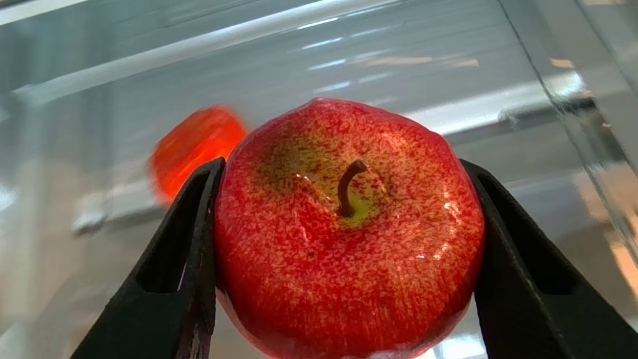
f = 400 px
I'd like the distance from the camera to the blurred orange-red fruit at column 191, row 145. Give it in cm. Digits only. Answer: 28.7
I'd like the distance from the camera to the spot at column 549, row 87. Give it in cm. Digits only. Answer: 34.5
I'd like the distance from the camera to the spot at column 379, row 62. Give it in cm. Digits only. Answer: 35.6
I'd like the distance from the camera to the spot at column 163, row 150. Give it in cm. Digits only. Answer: 29.7
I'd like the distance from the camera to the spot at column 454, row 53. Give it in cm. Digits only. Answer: 34.7
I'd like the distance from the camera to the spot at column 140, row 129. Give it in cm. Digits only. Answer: 36.6
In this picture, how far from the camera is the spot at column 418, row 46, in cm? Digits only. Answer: 35.5
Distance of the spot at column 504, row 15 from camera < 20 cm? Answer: no
